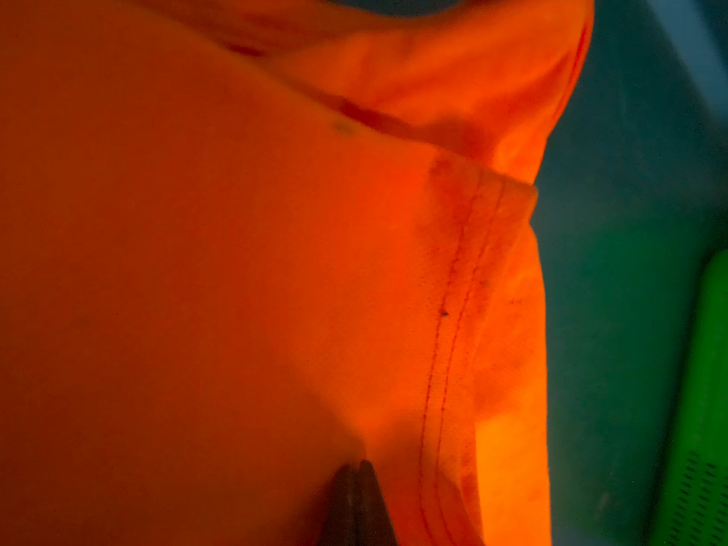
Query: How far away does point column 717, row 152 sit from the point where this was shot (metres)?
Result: About 0.242 m.
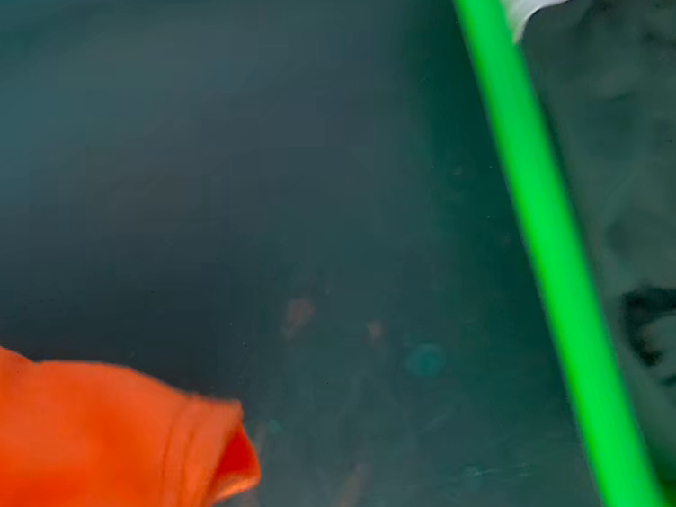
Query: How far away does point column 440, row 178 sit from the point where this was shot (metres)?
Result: About 0.358 m.
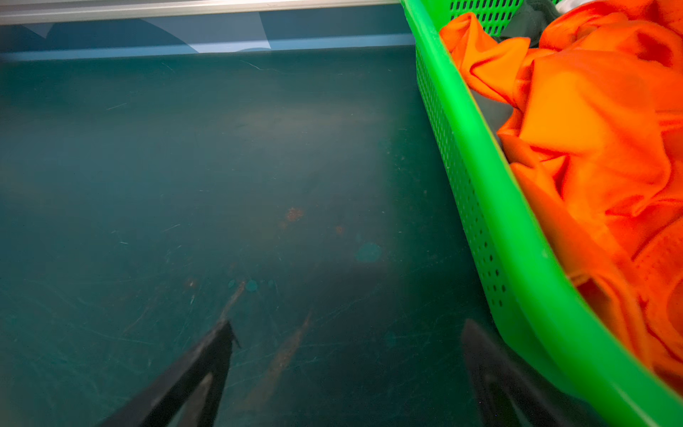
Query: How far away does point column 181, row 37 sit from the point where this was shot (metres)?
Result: About 0.367 m.
